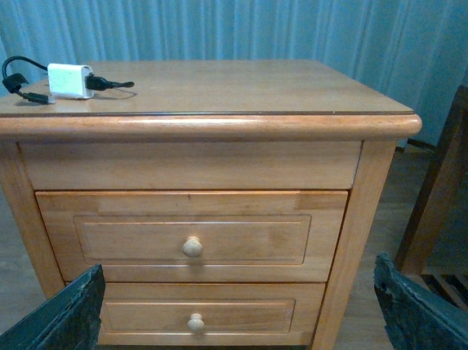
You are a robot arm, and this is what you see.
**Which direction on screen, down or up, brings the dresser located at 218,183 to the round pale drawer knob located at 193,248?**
down

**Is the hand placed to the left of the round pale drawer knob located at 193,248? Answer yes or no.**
no

